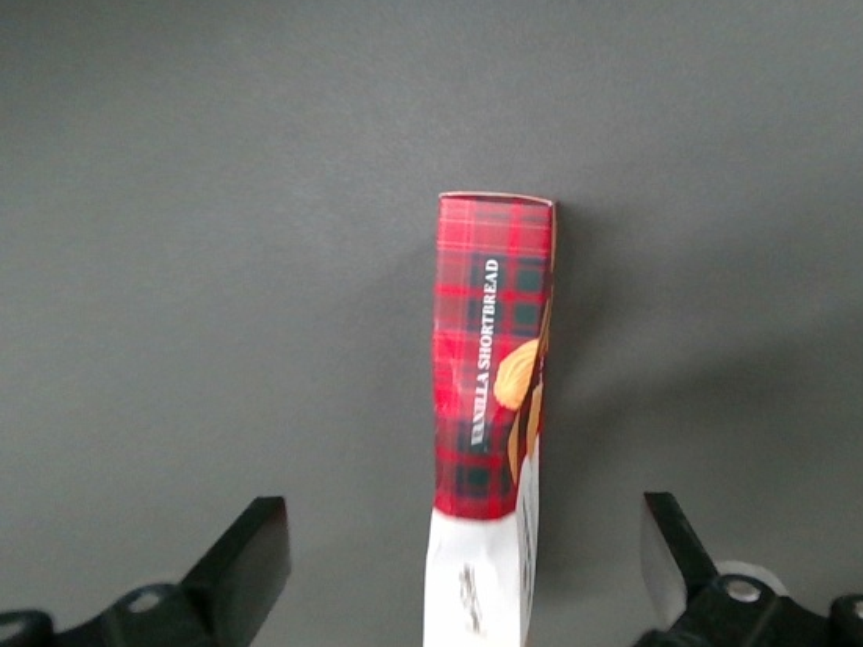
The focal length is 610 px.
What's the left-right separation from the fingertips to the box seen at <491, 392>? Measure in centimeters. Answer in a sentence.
For the fingers to line up with the box seen at <491, 392>, the hand should shift 0.7 cm to the right.
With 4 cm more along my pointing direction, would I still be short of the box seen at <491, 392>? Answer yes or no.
Yes
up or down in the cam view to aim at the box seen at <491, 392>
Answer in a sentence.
Aiming the end effector at the box seen at <491, 392> requires, in the camera image, a move up.
